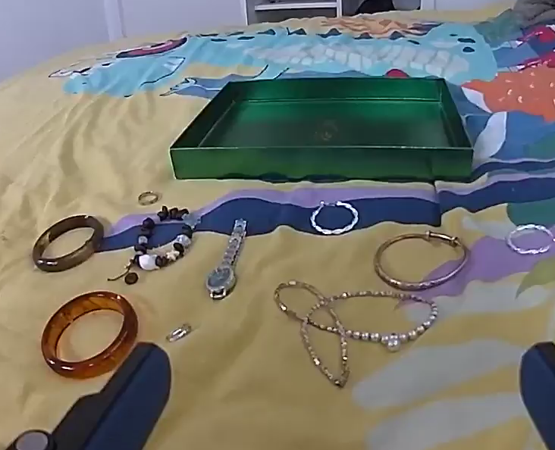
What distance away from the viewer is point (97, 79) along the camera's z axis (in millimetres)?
883

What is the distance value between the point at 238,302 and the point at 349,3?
1.741 metres

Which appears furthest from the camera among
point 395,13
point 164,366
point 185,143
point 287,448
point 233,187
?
point 395,13

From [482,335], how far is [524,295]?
45 millimetres

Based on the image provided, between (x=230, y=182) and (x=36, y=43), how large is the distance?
2264 mm

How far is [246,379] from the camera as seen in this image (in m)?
0.263

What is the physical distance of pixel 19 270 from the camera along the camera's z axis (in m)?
0.384

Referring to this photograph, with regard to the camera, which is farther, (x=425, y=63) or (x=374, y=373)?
(x=425, y=63)

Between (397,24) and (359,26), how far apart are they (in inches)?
3.93

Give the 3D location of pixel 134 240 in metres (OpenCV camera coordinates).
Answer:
(-0.128, 0.014, 0.402)

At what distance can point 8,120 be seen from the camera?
2.530 ft

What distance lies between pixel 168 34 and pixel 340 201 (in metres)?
1.134

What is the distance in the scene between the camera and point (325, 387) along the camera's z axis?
249 mm

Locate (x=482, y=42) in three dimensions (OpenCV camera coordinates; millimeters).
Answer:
(427, -393, 867)

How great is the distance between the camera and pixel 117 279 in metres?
0.359

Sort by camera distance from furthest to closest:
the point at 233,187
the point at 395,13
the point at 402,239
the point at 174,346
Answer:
the point at 395,13
the point at 233,187
the point at 402,239
the point at 174,346

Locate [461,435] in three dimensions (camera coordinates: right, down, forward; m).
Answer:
(0.089, 0.107, 0.204)

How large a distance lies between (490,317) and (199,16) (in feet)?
8.272

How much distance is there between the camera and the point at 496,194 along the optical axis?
373 millimetres

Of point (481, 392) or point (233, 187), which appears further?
point (233, 187)

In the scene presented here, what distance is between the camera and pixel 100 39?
8.419 ft

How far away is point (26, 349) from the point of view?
30.1 cm

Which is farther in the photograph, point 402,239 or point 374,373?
point 402,239
